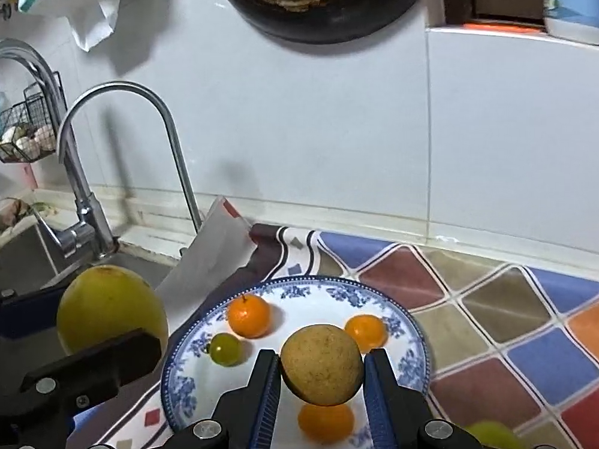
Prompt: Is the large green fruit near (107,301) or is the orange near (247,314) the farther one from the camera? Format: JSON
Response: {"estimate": "orange"}

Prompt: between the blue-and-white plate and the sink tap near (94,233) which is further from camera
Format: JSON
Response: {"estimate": "sink tap"}

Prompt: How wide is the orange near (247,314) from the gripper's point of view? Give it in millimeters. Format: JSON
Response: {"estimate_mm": 39}

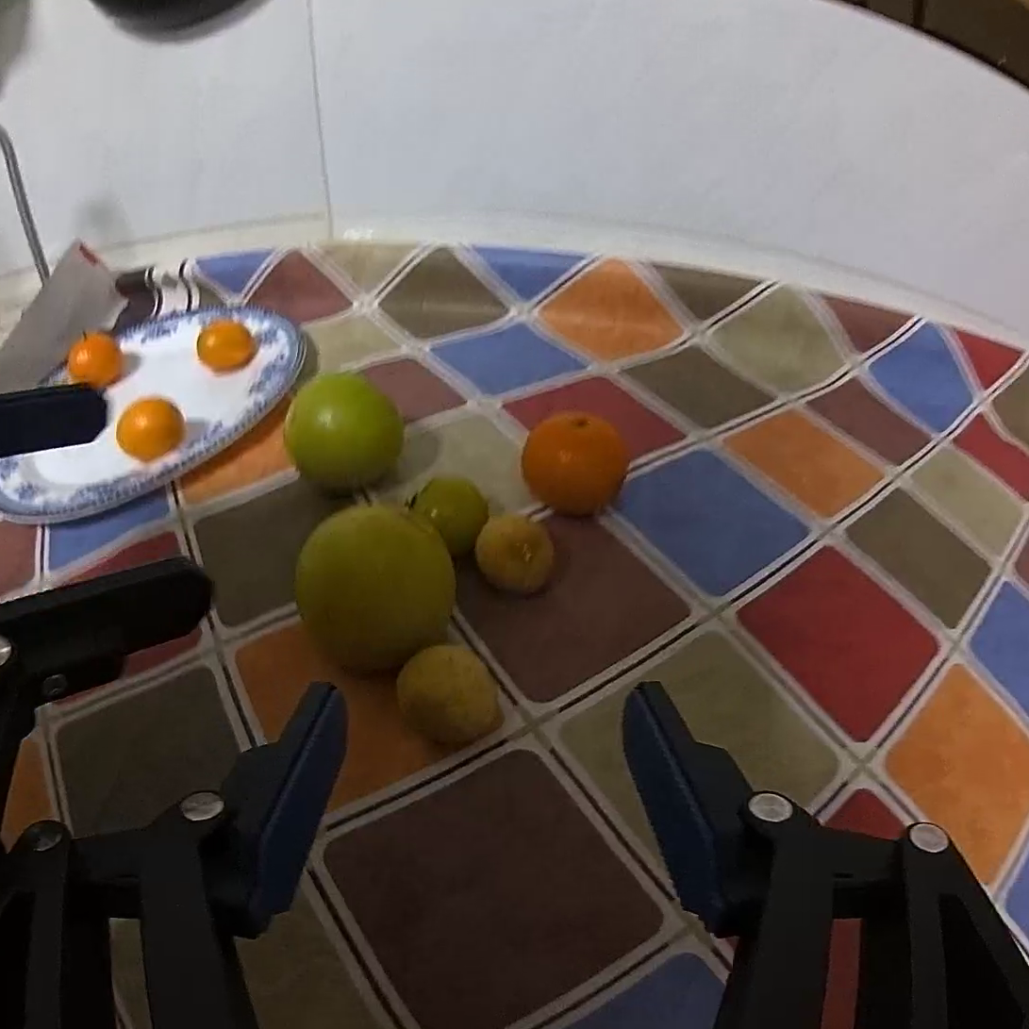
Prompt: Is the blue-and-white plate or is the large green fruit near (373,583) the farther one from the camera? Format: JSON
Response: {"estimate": "blue-and-white plate"}

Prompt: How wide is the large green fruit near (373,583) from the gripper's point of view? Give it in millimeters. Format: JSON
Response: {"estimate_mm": 48}

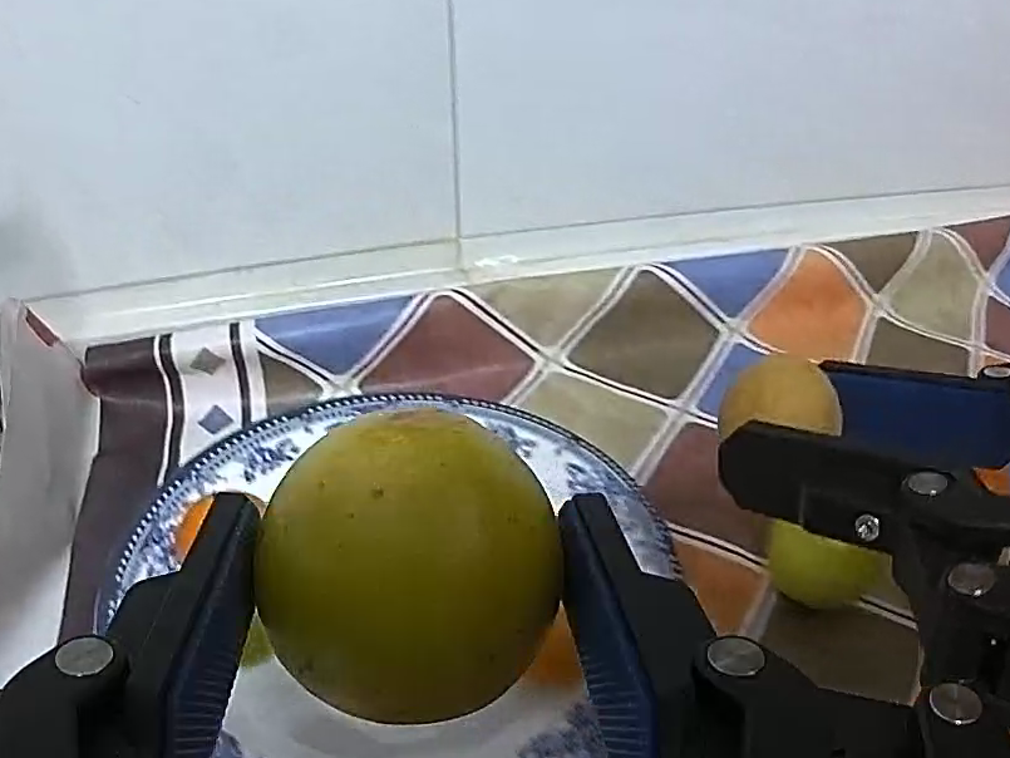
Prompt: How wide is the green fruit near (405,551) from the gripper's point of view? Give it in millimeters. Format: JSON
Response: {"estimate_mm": 44}

